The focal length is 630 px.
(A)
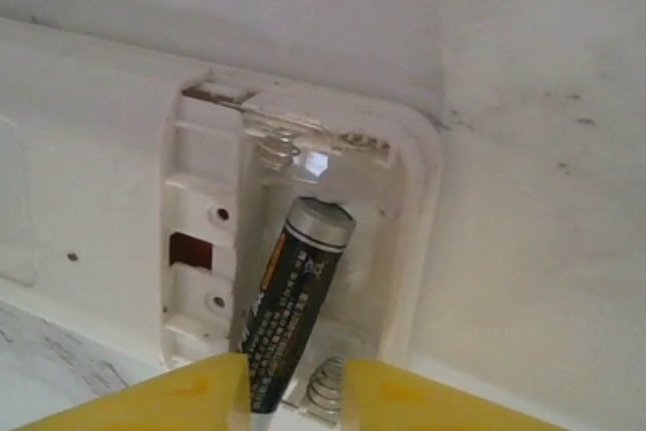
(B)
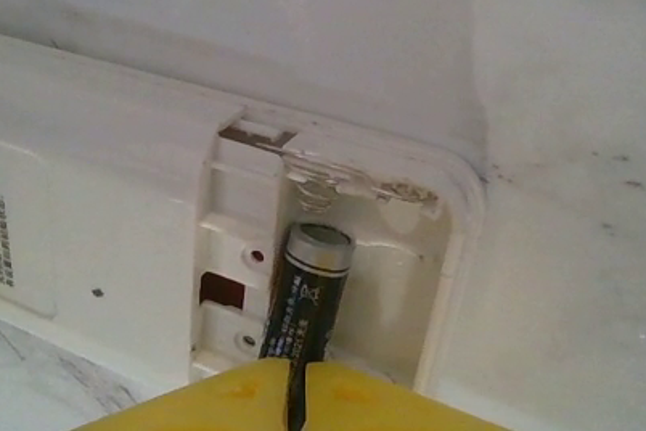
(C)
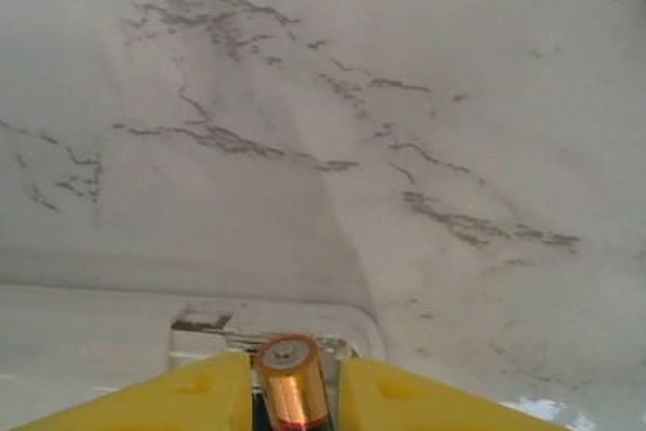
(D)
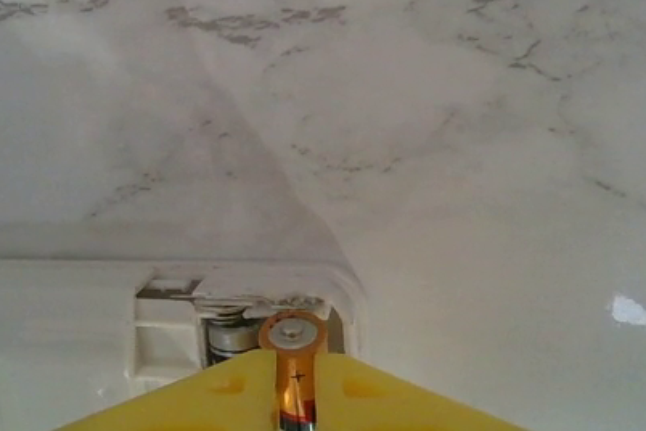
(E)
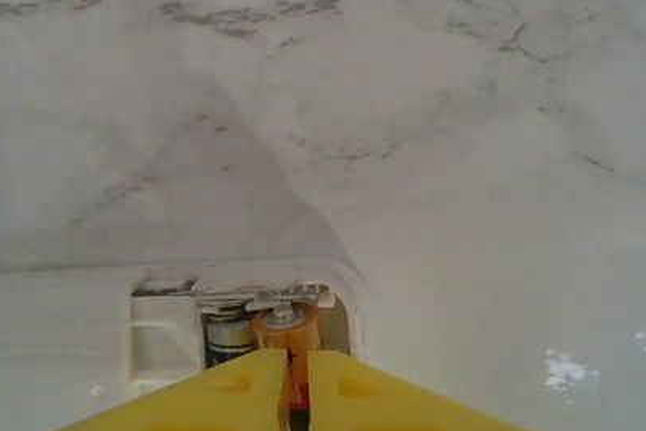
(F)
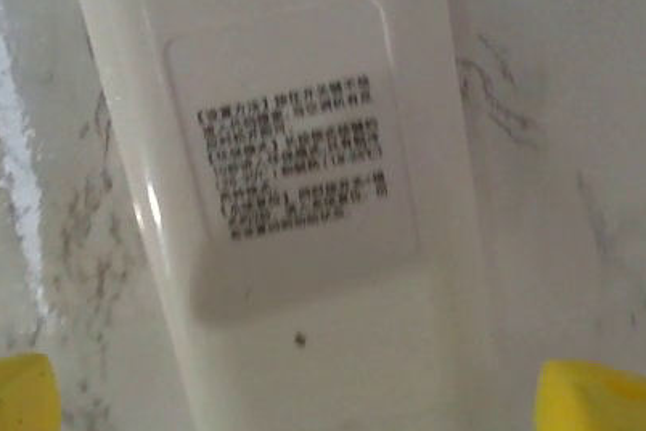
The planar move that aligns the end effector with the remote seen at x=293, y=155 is zero centimetres to the left and three centimetres up.
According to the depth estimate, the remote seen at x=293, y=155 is nine centimetres from the camera.
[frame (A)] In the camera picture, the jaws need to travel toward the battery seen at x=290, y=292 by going up.
